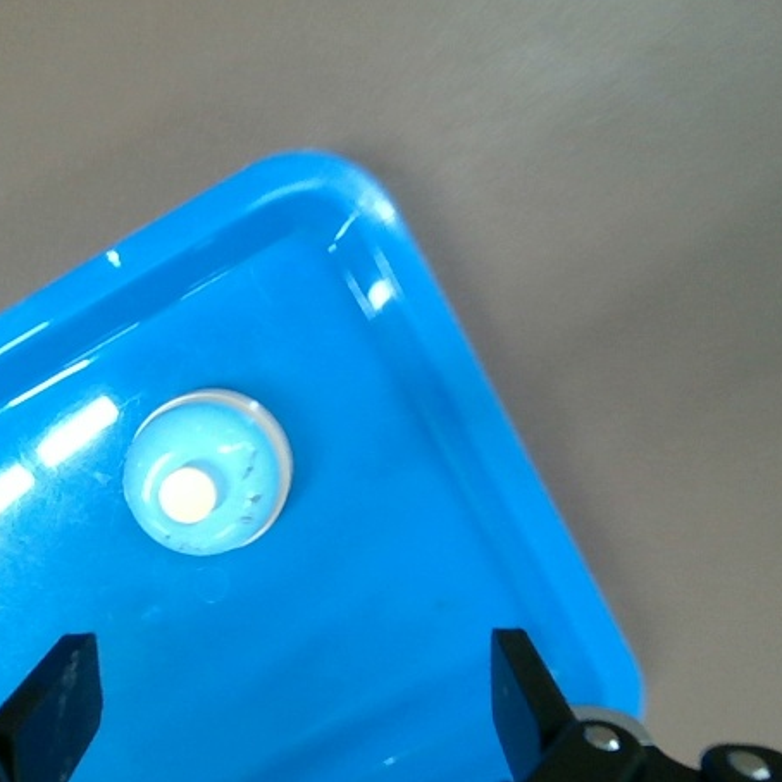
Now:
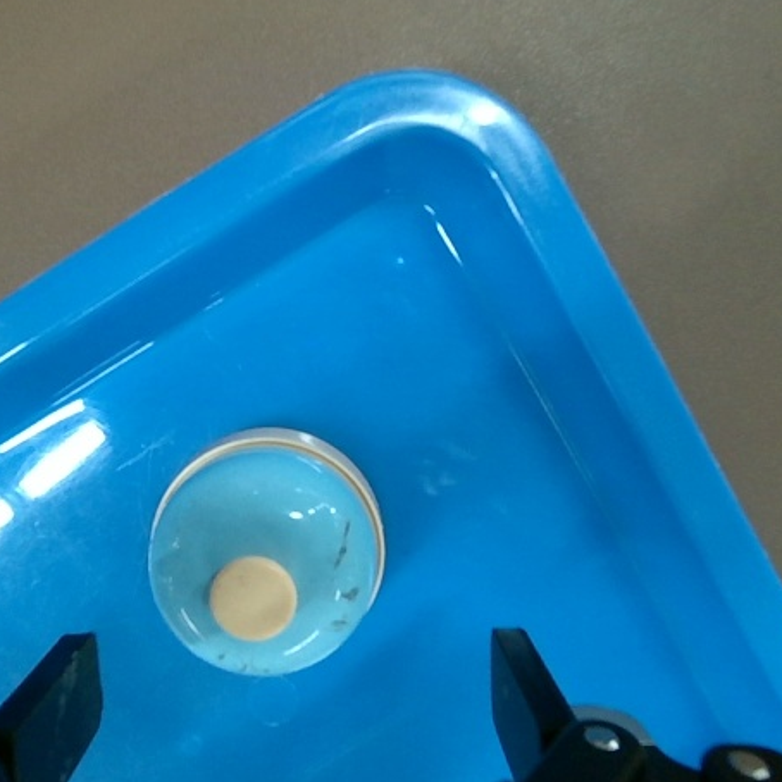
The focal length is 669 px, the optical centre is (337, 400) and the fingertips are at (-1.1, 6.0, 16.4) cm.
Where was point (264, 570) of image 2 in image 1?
[196, 479]
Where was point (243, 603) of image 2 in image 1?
[181, 500]
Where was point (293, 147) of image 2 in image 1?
[234, 196]
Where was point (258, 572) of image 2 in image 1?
[192, 480]
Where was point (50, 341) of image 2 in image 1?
[64, 322]
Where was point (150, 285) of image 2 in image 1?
[132, 286]
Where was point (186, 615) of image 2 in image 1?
[145, 509]
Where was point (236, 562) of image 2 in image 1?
[179, 473]
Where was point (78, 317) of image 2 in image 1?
[87, 304]
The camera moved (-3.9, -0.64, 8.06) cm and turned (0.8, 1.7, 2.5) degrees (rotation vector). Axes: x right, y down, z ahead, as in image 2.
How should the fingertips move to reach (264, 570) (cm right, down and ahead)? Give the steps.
Match in image 1: (196, 479)
Lens distortion: small
Without the rotation = (196, 479) rotated by (-0.8, -1.7, -2.5) degrees = (179, 496)
Parallax in x = 179 - 264 = -85 px
Pixels from centre = 179 - 337 = -158 px
Depth = (focal length · move right - pixels from centre · move ahead) / parallax = (669 · (-3.9) - (-158) · 8.06) / (-85) = (-2609.1 - (-1273.48)) / (-85) = -1335.62 / (-85) = 15.7 cm
Right of the camera = (x - centre x) · depth / focal length = (264 - 337) · 15.7 / 669 = -1.7 cm
Down from the camera = (y - centre y) · depth / focal length = (570 - 400) · 15.7 / 669 = 4.0 cm
From the fingertips = (right, down, depth) - fingertips = (-1.7, 4.0, 15.7) - (-1.1, 6.0, 16.4) = (-0.6, -2.0, -0.7) cm
Would closing now pinch that exact spot? no
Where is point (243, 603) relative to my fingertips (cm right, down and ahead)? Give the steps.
Match in image 1: (181, 500)
Lens distortion: small
Without the rotation = (181, 500) rotated by (-0.8, -1.7, -2.5) degrees = (164, 518)
Parallax in y = 518 - 603 = -85 px
Pixels from centre = 518 - 400 = 118 px
Depth = (focal length · move down - pixels from centre · move ahead) / parallax = (669 · (-0.64) - 118 · 8.06) / (-85) = (-428.16 - 951.08) / (-85) = -1379.24 / (-85) = 16.2 cm
Right of the camera = (x - centre x) · depth / focal length = (243 - 337) · 16.2 / 669 = -2.3 cm
Down from the camera = (y - centre y) · depth / focal length = (603 - 400) · 16.2 / 669 = 4.9 cm
From the fingertips = (right, down, depth) - fingertips = (-2.3, 4.9, 16.2) - (-1.1, 6.0, 16.4) = (-1.2, -1.1, -0.2) cm
Would closing now pinch that exact spot? maybe
